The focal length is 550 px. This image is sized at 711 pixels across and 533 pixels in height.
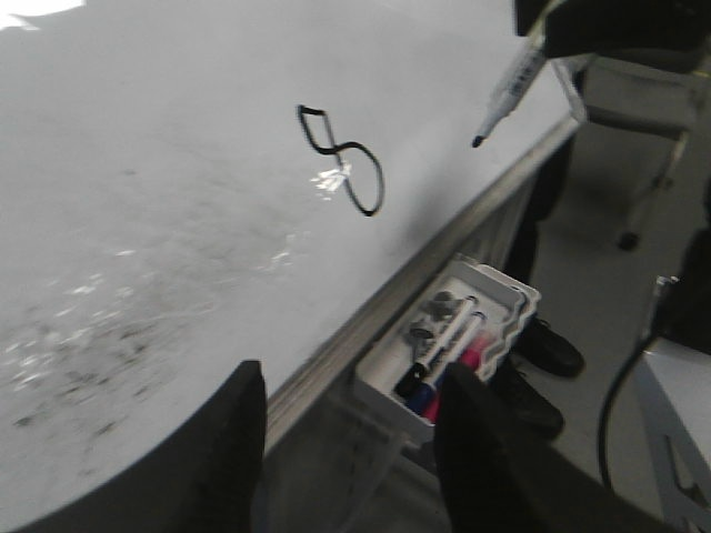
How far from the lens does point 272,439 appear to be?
25.0 cm

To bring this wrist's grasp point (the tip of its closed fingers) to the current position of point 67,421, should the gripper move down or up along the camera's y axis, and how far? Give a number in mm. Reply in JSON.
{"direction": "down", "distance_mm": 32}

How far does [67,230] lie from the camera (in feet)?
0.71

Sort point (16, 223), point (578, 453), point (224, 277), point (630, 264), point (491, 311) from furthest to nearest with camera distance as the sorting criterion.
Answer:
point (630, 264) > point (578, 453) > point (491, 311) > point (224, 277) > point (16, 223)

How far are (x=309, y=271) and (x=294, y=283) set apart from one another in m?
0.01

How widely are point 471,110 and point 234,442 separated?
1.313 feet

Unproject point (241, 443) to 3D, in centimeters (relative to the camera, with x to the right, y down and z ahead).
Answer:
(-1.8, 3.1, 8.5)

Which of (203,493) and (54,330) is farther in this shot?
(54,330)

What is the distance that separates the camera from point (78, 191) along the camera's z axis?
0.733 feet

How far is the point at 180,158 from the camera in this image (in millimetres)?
257

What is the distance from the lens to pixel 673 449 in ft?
1.49

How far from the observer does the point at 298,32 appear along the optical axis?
0.32 meters

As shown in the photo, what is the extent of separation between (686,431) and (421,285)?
0.26m

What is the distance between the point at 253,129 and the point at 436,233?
5.98 inches

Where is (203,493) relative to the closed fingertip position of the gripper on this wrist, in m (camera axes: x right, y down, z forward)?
(-0.018, -0.003, -0.050)

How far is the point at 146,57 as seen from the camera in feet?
0.84

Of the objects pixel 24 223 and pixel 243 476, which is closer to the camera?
pixel 243 476

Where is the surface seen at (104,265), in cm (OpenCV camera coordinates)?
(-10.2, 0.9, 22.5)

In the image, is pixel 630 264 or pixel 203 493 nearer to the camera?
pixel 203 493

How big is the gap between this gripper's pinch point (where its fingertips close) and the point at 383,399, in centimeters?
34.8

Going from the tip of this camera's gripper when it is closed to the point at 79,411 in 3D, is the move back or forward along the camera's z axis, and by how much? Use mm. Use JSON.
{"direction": "forward", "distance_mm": 91}

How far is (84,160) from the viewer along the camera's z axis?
0.747 feet

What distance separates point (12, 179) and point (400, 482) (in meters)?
1.07

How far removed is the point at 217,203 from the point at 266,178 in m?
0.03

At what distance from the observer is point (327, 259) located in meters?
0.31

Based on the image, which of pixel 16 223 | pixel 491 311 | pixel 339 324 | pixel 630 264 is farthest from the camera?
pixel 630 264

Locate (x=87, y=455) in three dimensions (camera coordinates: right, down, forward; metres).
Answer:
(-0.100, 0.079, 0.206)
